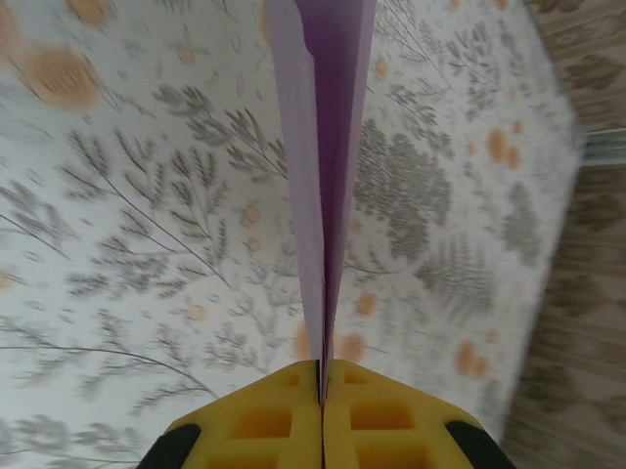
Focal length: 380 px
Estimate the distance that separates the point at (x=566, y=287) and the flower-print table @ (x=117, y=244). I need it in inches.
About 24.1in.
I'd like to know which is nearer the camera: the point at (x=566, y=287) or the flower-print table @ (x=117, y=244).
The flower-print table @ (x=117, y=244).
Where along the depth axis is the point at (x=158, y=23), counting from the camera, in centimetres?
About 20.4cm.
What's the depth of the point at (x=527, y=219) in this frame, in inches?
About 19.1in.
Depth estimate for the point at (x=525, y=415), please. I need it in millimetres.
About 523mm.
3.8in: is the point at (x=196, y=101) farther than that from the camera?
Yes.
